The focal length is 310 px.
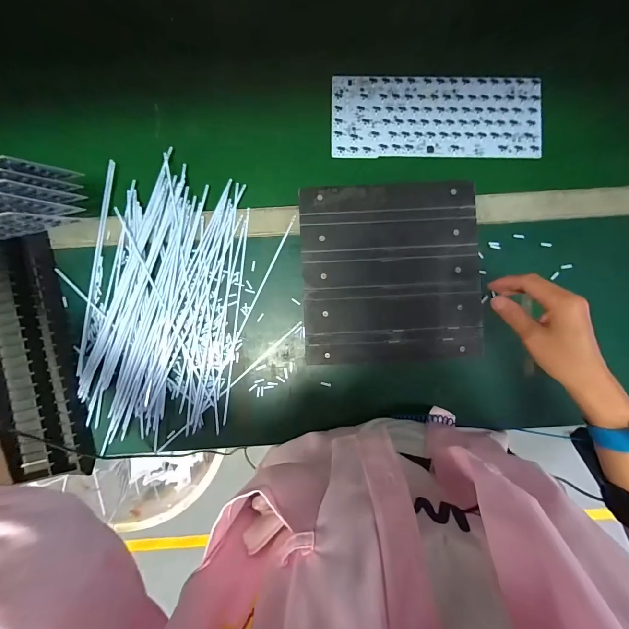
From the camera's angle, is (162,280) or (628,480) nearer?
(628,480)

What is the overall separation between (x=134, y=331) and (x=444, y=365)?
436 millimetres

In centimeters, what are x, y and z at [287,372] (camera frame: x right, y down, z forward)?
(-3.9, 8.2, 45.4)

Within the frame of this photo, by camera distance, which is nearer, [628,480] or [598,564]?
[598,564]

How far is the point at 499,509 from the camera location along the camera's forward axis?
18.0cm

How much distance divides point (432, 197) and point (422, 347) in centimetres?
21.2

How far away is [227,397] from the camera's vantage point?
0.452m

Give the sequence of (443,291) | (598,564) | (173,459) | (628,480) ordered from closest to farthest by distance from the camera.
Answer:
(598,564)
(628,480)
(443,291)
(173,459)

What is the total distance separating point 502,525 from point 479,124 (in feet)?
1.686

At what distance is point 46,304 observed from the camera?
43.1 cm

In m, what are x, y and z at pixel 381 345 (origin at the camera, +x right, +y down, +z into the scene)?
(0.094, 0.043, 0.439)

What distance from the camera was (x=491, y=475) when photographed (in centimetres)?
19.8

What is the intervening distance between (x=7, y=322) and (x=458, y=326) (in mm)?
648

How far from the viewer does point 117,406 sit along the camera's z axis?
17.63 inches

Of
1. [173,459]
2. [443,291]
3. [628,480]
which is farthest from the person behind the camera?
[173,459]

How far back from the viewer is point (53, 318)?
17.34 inches

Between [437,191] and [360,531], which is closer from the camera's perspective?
[360,531]

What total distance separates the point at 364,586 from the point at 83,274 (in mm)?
509

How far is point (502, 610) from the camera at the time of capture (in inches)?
6.26

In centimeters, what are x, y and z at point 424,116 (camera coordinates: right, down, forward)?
(16.5, -29.5, 46.1)

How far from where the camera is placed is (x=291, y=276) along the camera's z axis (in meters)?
0.453

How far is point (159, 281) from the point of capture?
1.471 feet

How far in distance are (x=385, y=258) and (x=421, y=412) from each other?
0.698 feet
